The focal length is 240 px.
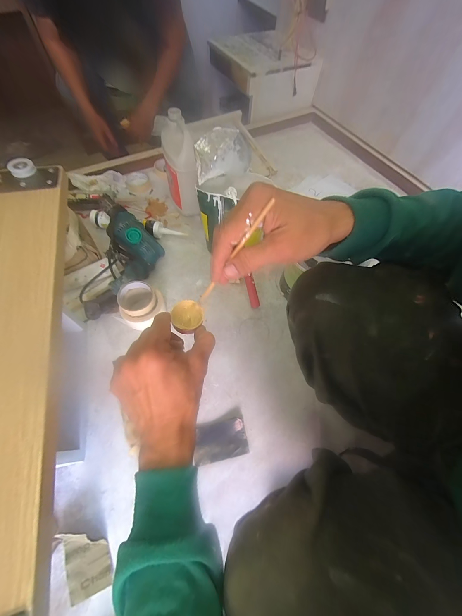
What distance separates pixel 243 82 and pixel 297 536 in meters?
1.399

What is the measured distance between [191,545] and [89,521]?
420 millimetres

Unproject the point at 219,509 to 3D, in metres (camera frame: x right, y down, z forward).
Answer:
(-0.022, 0.388, 0.465)

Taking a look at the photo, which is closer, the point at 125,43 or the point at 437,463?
the point at 437,463

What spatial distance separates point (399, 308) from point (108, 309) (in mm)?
626

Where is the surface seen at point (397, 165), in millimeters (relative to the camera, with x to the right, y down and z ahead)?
(659, -564, 955)

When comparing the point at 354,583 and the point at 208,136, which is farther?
the point at 208,136

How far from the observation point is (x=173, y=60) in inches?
40.36

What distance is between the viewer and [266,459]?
50.4 cm

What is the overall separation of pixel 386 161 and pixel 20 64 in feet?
6.298

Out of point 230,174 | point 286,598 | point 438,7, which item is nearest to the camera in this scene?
point 286,598

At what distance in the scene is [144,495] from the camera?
0.636 feet

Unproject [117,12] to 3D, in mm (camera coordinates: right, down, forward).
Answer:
(-422, -1095, 895)

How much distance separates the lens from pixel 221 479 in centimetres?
48.6

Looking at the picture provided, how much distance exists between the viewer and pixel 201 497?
18.51 inches

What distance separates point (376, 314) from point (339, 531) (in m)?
0.190

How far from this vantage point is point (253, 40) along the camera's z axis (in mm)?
1090

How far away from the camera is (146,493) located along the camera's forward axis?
7.63 inches

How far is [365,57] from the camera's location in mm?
1009

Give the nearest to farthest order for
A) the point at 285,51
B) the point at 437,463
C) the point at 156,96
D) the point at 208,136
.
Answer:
the point at 437,463
the point at 208,136
the point at 285,51
the point at 156,96

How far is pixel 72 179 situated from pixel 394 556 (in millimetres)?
1107

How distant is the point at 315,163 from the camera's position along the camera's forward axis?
1.058 metres
